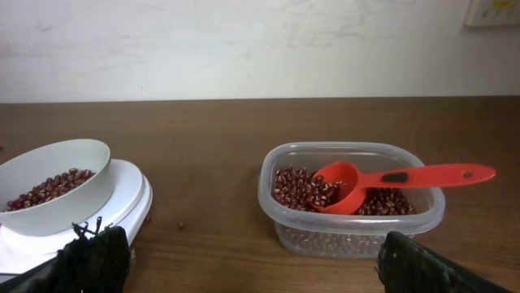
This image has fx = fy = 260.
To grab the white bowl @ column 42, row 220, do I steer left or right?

Left.

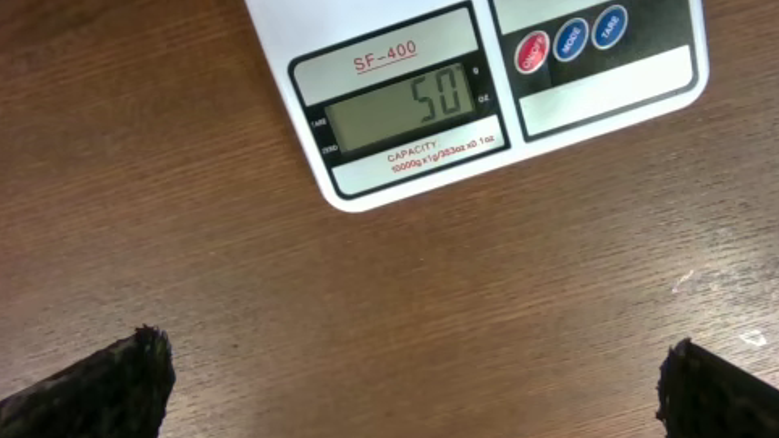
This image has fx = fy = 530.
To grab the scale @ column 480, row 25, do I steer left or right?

Right.

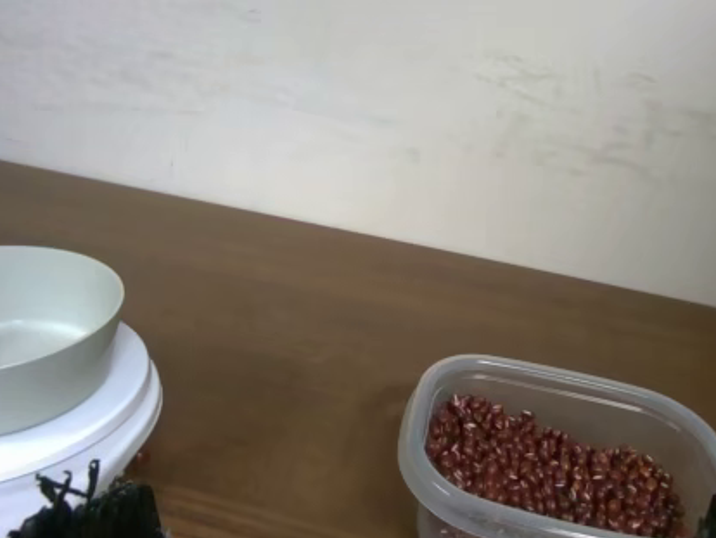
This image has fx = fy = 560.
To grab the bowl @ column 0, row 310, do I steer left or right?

Left.

